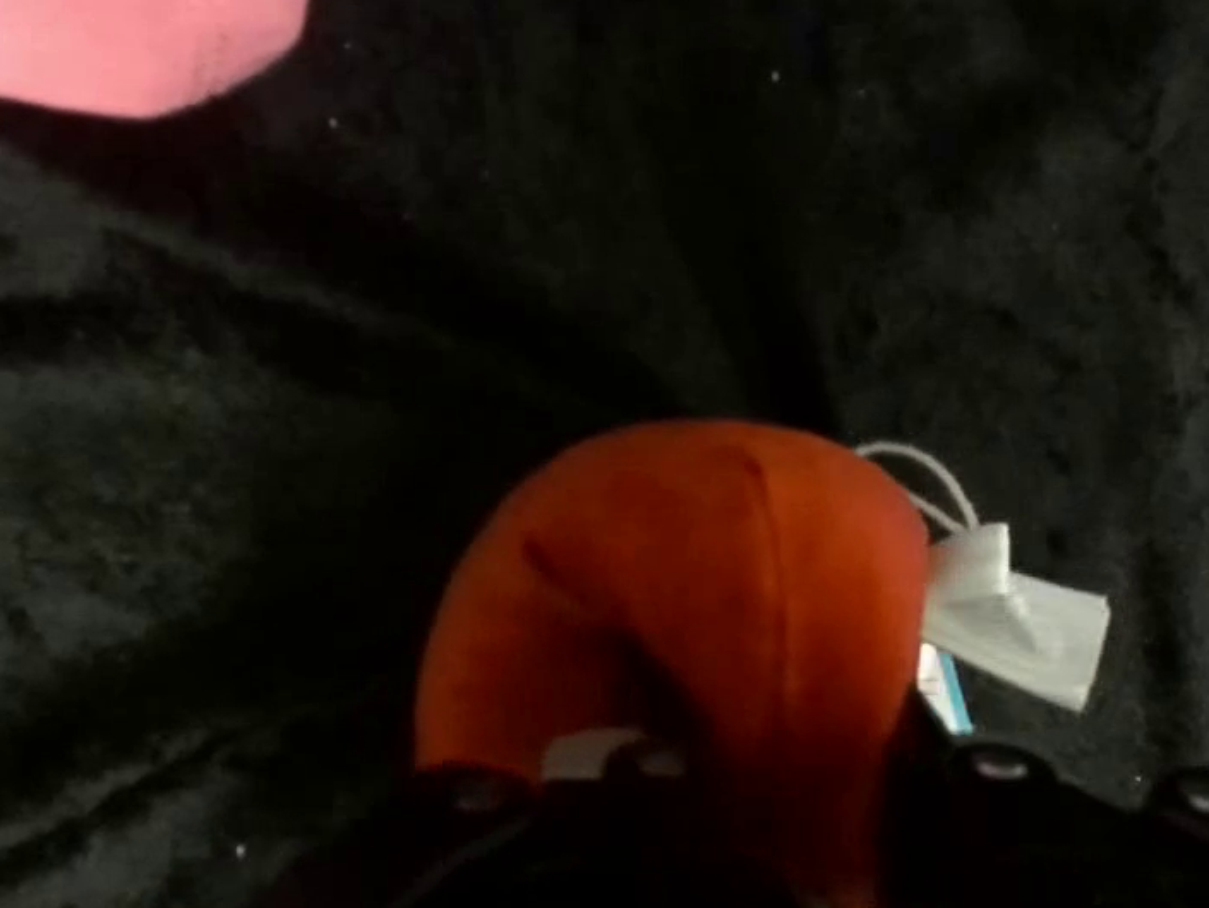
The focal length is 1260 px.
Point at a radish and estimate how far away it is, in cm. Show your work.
Position in the image: (705, 581)
Endpoints: (477, 537), (897, 725)
Span in the image = √((897 - 477)² + (725 - 537)²) = 460 px
Real span ≈ 5.7 cm
Distance = focal length · real span / span in the image = 1260 · 5.7 / 460 = 15.6 cm
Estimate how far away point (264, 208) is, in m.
0.18
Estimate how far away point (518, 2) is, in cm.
18.0
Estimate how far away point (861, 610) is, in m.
0.14
